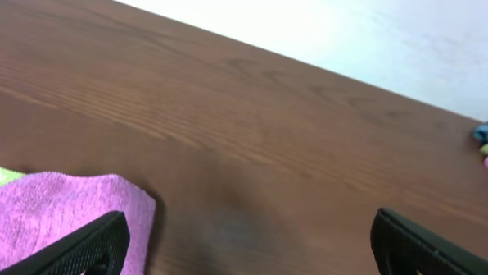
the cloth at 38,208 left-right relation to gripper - Left.
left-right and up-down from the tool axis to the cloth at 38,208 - 17.8 centimetres left and 9.0 centimetres down.
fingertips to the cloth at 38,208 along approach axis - 10.2 centimetres.
